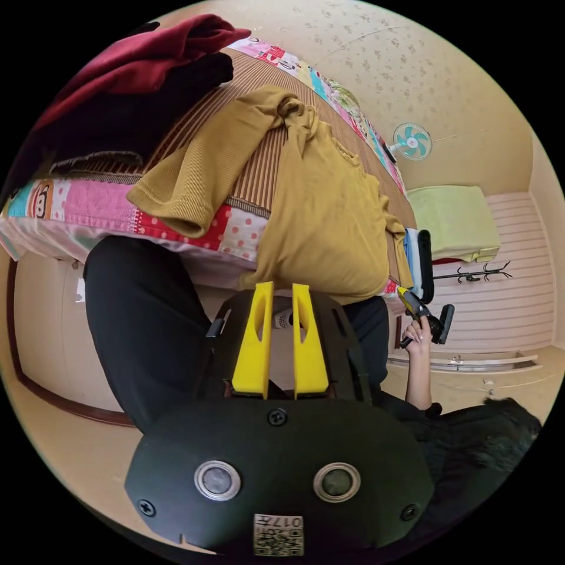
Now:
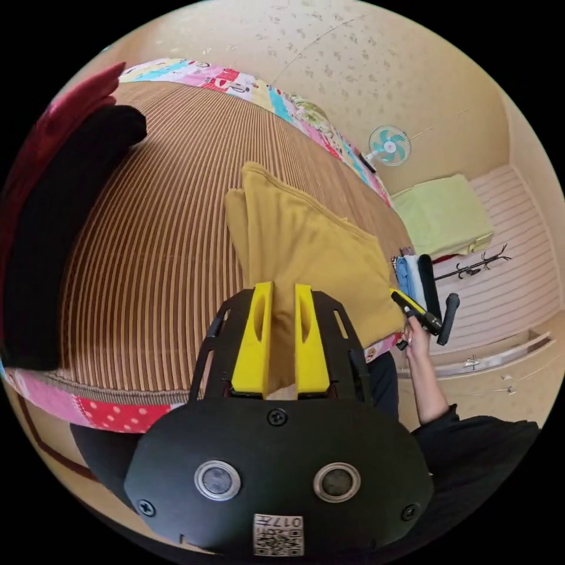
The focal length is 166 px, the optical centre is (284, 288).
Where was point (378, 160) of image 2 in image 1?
[399, 153]
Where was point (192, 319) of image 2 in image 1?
[258, 171]
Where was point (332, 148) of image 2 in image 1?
[358, 129]
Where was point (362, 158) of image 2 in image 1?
[385, 147]
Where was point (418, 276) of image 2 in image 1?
[417, 247]
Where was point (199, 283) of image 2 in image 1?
[264, 158]
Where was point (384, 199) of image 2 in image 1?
[398, 186]
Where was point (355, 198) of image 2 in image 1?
[370, 170]
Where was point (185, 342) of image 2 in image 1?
[251, 178]
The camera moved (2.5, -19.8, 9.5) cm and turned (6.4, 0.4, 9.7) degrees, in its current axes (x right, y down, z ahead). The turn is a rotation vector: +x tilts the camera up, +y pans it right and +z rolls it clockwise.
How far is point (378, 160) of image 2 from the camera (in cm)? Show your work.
Same point in image 1: (399, 153)
Lens distortion: too large to triangulate
Depth ≈ 118.3 cm
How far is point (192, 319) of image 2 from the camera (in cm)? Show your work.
Same point in image 1: (258, 171)
Lens distortion: too large to triangulate
Depth ≈ 16.8 cm
